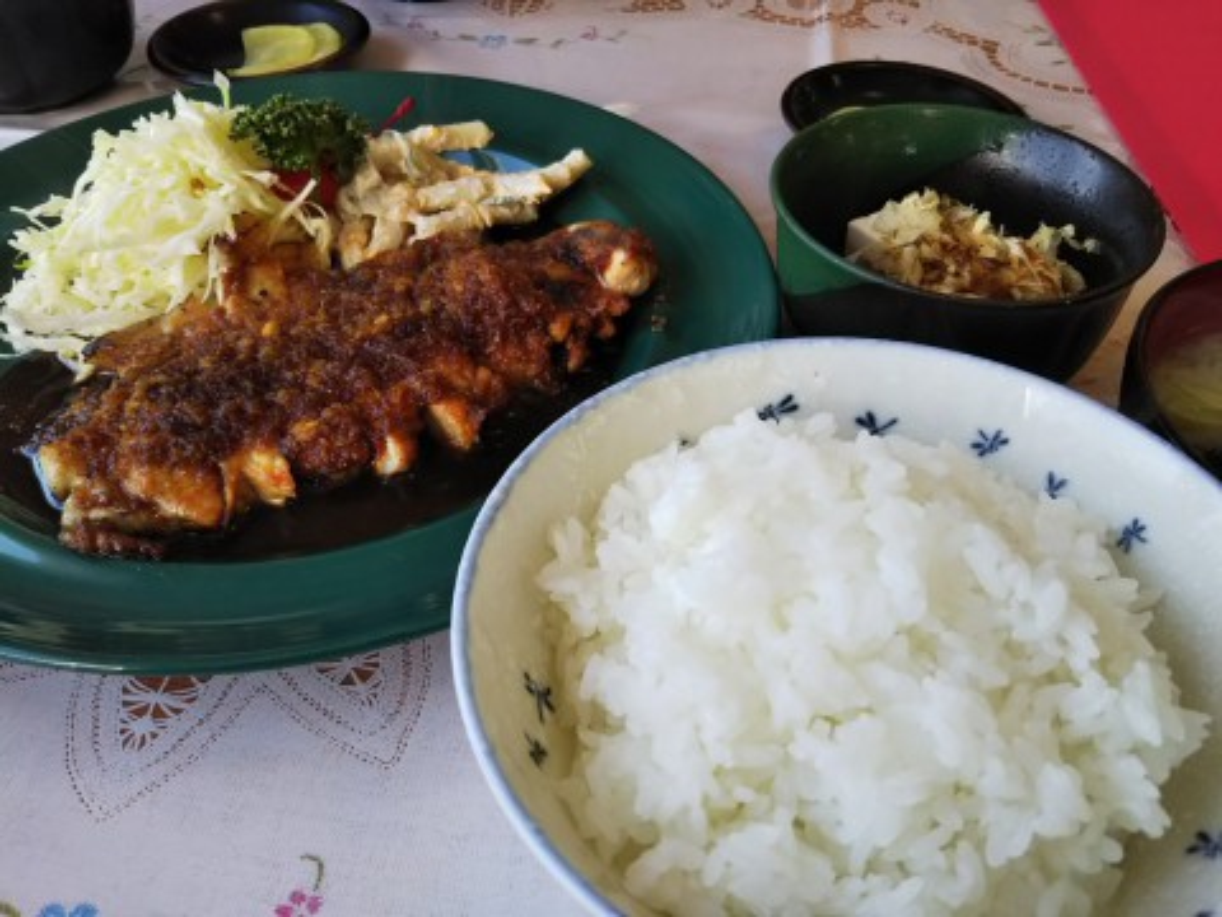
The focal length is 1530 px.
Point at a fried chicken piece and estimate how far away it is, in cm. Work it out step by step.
Position in the image: (322, 375)
Opposite edges: (47, 477), (653, 253)
Apparent size = √((653 − 47)² + (477 − 253)²) = 646 px
Physical size ≈ 18.4 cm
Depth = focal length × physical size ÷ apparent size = 1530 × 18.4 ÷ 646 = 43.6 cm
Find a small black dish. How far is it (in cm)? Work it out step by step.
Position in the image: (882, 90)
Opposite edges: (782, 95), (1017, 103)
Apparent size = √((1017 − 782)² + (103 − 95)²) = 235 px
Physical size ≈ 8.6 cm
Depth = focal length × physical size ÷ apparent size = 1530 × 8.6 ÷ 235 = 56.0 cm
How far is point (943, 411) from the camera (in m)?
0.37
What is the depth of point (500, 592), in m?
0.33
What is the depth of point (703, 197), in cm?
49.1
